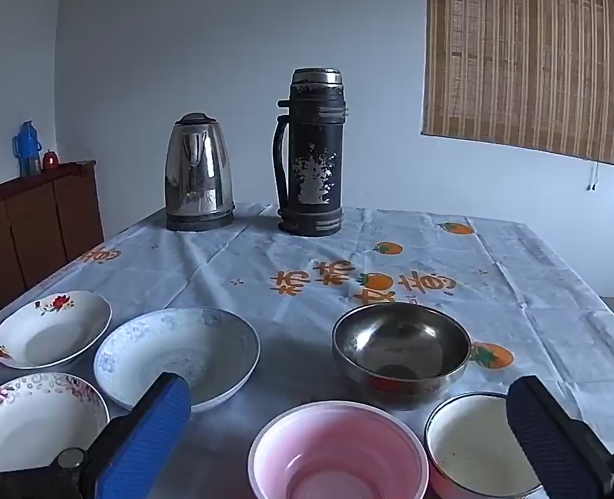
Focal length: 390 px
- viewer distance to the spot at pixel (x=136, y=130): 87.0 in
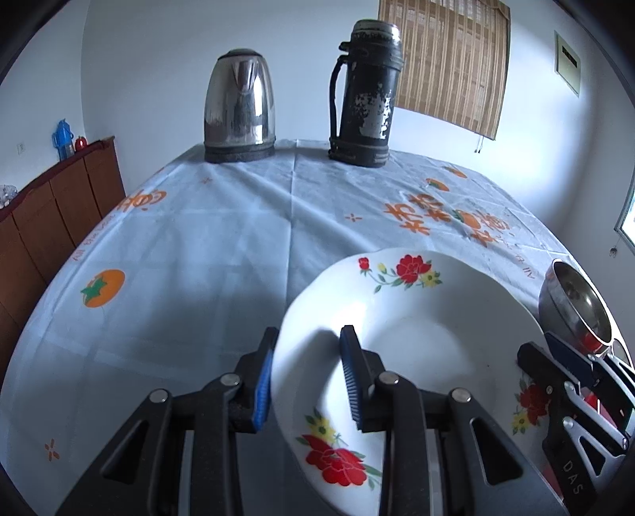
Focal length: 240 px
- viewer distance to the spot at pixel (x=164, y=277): 7.5 in
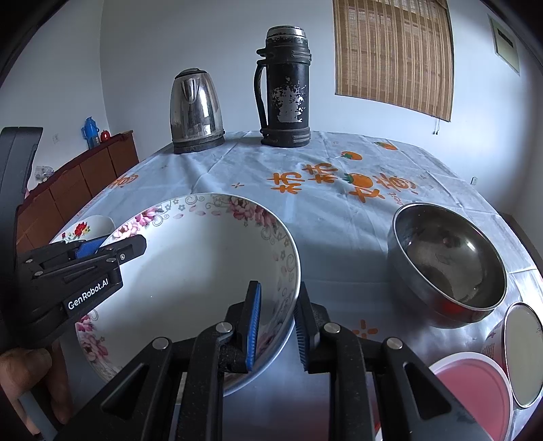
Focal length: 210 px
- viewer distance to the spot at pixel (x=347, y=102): 55.1 in
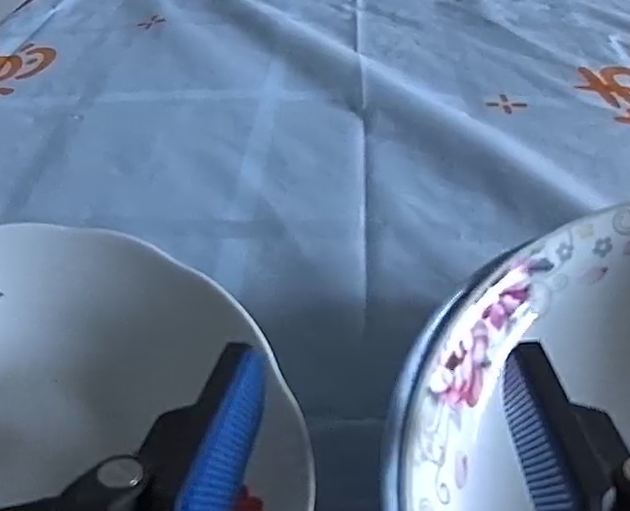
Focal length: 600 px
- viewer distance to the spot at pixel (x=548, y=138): 10.6 in
